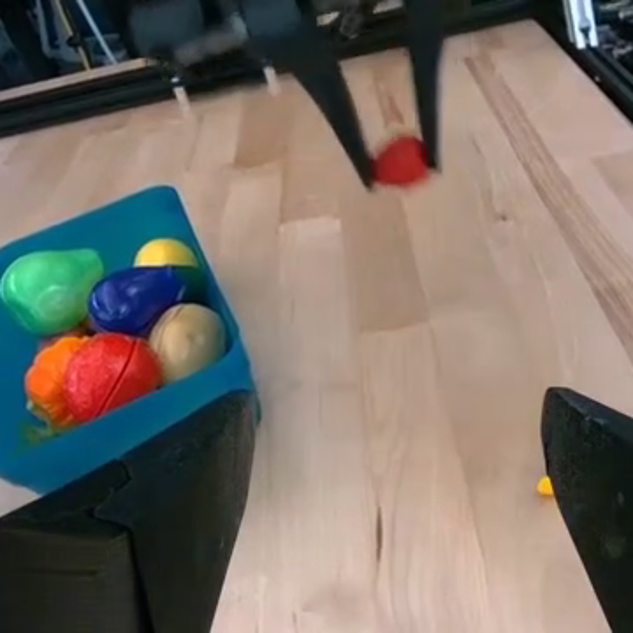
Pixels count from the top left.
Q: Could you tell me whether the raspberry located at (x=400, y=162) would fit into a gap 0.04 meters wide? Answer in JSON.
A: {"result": true}
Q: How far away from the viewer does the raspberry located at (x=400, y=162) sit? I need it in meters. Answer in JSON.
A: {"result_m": 0.238}
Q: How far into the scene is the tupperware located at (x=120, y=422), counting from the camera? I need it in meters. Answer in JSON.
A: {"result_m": 0.243}
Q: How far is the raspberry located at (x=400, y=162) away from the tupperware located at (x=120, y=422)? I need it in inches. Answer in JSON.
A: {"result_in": 6.4}
